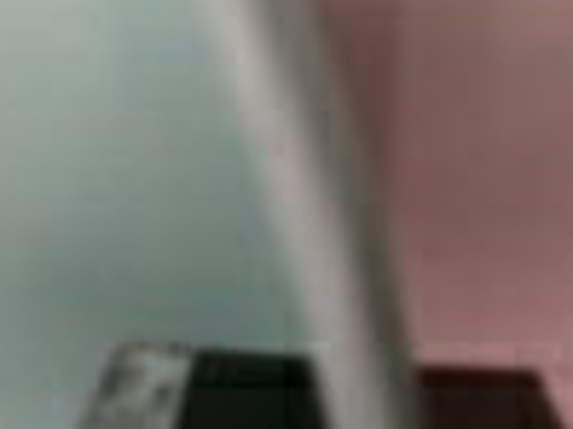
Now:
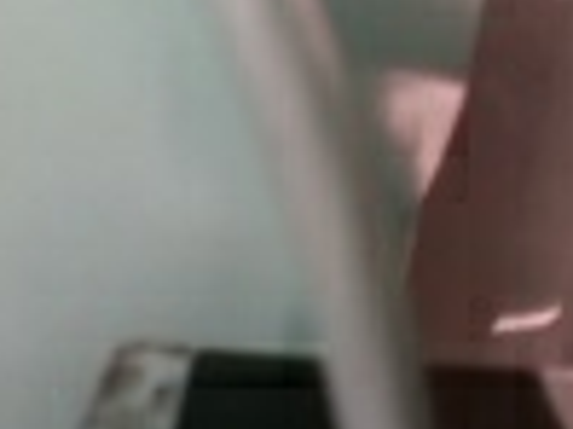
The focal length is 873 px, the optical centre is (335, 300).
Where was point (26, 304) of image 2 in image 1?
out of view
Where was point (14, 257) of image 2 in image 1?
out of view
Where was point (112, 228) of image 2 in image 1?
out of view
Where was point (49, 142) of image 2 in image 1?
out of view
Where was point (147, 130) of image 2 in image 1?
out of view
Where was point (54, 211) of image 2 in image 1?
out of view
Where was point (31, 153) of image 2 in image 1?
out of view
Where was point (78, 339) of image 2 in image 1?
out of view
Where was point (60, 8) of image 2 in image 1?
out of view
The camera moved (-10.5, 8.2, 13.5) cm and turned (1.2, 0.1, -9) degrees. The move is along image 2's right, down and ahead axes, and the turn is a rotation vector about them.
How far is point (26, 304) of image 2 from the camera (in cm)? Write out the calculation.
Same point in image 1: out of view, so can't triangulate
Estimated depth ≈ 9.9 cm
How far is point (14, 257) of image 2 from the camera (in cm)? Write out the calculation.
Same point in image 1: out of view, so can't triangulate
Estimated depth ≈ 9.7 cm
